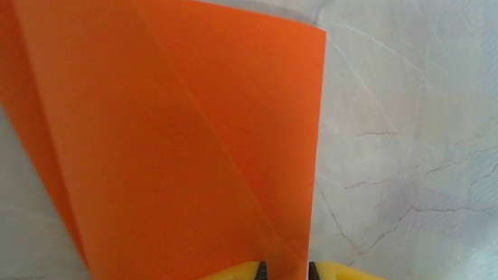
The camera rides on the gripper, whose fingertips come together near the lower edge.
The side of the gripper that the orange sheet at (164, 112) is on is the left.
Relative to where the jaws point in the wrist view, the orange sheet is 48 mm up.
